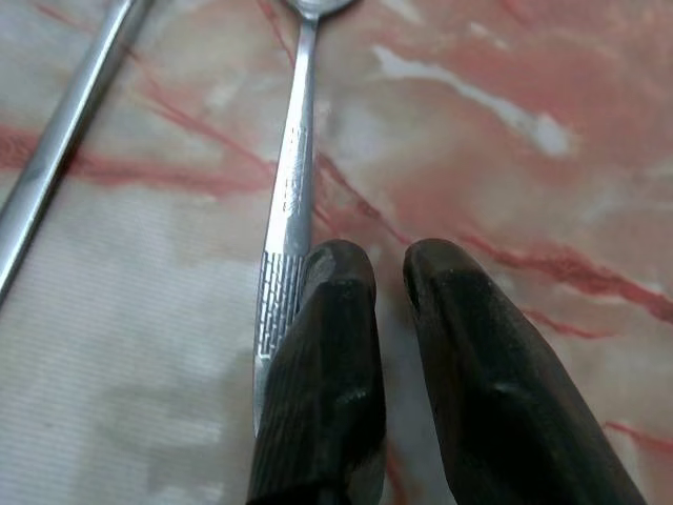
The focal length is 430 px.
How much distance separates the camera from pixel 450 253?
0.318ft

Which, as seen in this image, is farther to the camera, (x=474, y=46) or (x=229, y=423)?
(x=474, y=46)

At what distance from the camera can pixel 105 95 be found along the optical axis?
11.8cm

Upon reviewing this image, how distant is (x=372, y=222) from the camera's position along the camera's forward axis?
0.389 feet

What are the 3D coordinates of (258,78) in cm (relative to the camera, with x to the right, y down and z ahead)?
(-2.3, -5.1, 12.7)

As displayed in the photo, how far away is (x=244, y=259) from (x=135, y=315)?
29mm

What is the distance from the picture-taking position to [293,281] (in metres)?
0.109

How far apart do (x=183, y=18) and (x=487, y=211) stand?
0.111 metres

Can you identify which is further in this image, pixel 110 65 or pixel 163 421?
pixel 110 65

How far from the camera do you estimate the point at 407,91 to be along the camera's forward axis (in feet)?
0.442

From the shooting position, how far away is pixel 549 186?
0.134m

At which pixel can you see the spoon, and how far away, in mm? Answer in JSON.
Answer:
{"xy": [293, 189], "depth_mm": 118}

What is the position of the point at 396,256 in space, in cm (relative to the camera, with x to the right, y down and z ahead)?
(1.7, 0.2, 11.6)

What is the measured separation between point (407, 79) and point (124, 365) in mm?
116

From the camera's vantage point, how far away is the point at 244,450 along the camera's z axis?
3.71 inches

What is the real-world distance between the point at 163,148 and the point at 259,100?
3.1 cm

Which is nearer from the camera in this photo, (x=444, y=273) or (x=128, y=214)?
(x=444, y=273)

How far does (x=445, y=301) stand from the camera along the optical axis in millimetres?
73
